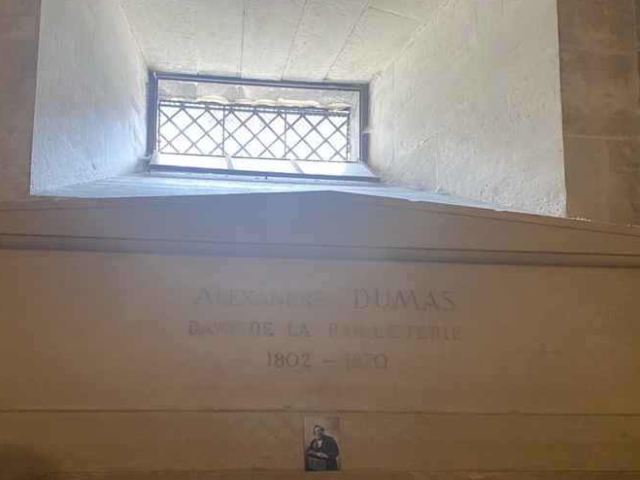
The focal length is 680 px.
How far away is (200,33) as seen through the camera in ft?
13.7

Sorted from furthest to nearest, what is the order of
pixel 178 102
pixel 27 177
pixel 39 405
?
1. pixel 178 102
2. pixel 27 177
3. pixel 39 405

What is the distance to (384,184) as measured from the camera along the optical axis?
14.1ft

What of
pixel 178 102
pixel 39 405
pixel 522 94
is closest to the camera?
pixel 39 405

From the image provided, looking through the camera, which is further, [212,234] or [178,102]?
[178,102]

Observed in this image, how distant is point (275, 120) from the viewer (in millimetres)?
4785

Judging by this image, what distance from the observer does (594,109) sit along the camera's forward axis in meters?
3.14

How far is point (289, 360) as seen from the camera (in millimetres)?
2053

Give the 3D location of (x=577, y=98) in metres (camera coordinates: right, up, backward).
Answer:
(1.14, 0.62, -3.13)

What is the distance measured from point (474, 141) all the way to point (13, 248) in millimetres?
2454

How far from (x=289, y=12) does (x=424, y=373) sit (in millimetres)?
2632

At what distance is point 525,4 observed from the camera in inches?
134

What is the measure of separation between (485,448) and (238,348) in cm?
81

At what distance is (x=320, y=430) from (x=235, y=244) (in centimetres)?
62

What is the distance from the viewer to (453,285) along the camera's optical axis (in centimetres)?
223

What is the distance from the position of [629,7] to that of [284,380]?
8.19 feet

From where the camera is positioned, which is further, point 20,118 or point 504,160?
point 504,160

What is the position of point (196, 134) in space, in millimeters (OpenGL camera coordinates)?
(-826, 699, -4562)

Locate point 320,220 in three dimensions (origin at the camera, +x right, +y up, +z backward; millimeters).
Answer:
(-1, 60, -2137)

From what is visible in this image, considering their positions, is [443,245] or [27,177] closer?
[443,245]

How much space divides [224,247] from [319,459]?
2.30ft

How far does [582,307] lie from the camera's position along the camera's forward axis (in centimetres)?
228

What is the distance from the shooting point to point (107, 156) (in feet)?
11.8
